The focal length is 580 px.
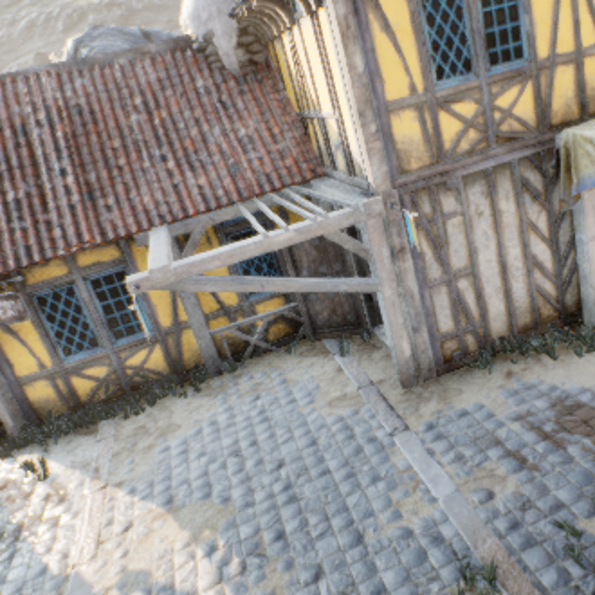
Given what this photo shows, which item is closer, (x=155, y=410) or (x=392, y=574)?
(x=392, y=574)

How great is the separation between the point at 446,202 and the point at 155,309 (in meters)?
5.49

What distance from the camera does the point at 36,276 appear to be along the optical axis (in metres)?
9.96

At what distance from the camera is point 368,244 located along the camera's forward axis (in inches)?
305

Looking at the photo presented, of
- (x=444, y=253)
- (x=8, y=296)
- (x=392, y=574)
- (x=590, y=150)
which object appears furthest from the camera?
(x=8, y=296)

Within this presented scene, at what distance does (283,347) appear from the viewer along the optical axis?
11152mm

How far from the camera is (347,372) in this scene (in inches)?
374

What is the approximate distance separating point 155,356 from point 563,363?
6943 millimetres

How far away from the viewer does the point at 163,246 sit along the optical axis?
26.7 feet

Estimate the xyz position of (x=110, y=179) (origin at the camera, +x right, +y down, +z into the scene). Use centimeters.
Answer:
(-310, -202, 1021)

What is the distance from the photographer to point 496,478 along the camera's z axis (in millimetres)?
6292

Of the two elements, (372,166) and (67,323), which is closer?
(372,166)

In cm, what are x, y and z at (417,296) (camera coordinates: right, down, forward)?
(175, -2, 810)

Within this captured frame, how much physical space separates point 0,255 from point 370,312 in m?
6.04

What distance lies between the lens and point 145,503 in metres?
7.88

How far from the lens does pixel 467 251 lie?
26.5 ft

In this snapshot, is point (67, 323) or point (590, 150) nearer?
point (590, 150)

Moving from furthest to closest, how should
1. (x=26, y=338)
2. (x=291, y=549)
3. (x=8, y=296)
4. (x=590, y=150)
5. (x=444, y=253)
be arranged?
(x=26, y=338) → (x=8, y=296) → (x=444, y=253) → (x=590, y=150) → (x=291, y=549)

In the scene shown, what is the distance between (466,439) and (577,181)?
12.3 feet

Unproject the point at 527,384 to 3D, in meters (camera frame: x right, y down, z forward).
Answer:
(3.22, 1.21, 7.71)

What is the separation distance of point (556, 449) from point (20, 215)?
8775 millimetres

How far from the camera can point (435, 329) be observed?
830 centimetres

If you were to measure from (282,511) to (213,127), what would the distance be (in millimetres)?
6845
